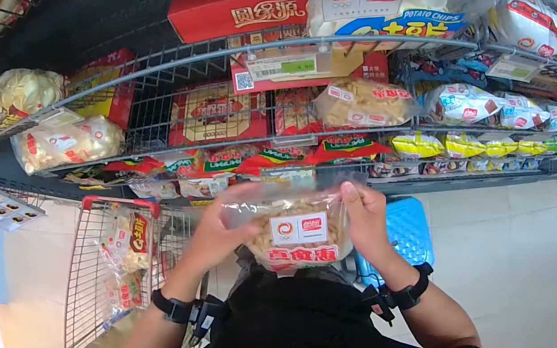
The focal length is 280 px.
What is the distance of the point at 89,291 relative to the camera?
0.863 metres

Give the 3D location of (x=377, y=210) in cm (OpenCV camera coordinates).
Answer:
(13.2, 4.7, 34.9)

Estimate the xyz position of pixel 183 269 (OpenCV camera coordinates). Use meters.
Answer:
(-0.133, 0.133, 0.353)

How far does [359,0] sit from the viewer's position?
0.704ft

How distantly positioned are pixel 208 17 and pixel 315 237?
371mm

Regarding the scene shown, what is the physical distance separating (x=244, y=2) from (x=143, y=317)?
0.504 m

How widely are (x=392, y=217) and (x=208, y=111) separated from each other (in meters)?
0.803

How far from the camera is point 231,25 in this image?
393 mm

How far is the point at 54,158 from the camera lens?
0.636 m

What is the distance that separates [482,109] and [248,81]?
1.809ft

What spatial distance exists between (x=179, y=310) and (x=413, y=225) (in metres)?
0.857

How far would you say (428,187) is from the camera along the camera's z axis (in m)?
1.178

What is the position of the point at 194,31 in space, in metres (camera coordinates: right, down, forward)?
(-0.136, -0.234, 0.395)

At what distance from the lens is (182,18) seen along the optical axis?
0.365 meters

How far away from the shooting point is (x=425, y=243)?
2.984ft

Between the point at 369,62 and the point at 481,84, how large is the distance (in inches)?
15.52

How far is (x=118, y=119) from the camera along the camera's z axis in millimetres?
727

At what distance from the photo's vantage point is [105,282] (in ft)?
2.985
